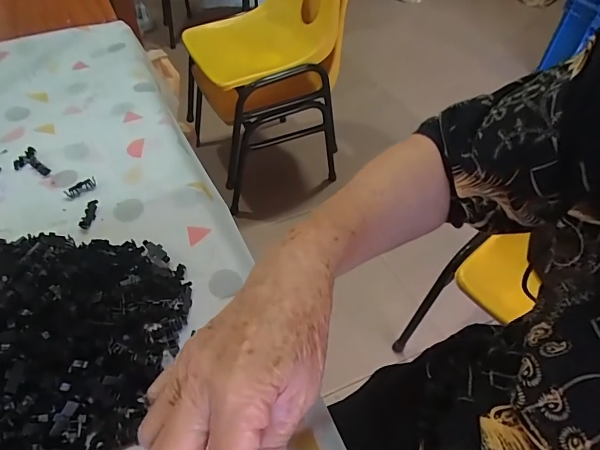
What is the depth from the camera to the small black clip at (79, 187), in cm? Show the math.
Edges: (65, 195), (95, 180)
Real size across the line of sight ≈ 3.9 cm
Size in the image = √((95 − 65)² + (195 − 180)²) = 34 px
Focal length ≈ 410 px
Depth = focal length × real size / size in the image = 410 × 3.9 / 34 = 47.0 cm
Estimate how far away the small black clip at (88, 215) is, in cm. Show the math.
Edges: (96, 199), (83, 229)
Real size across the line of sight ≈ 3.5 cm
Size in the image = √((96 − 83)² + (229 − 199)²) = 33 px
Depth = focal length × real size / size in the image = 410 × 3.5 / 33 = 43.5 cm
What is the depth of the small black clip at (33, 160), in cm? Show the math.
Edges: (24, 151), (47, 175)
Real size across the line of sight ≈ 4.1 cm
Size in the image = √((47 − 24)² + (175 − 151)²) = 33 px
Depth = focal length × real size / size in the image = 410 × 4.1 / 33 = 50.9 cm
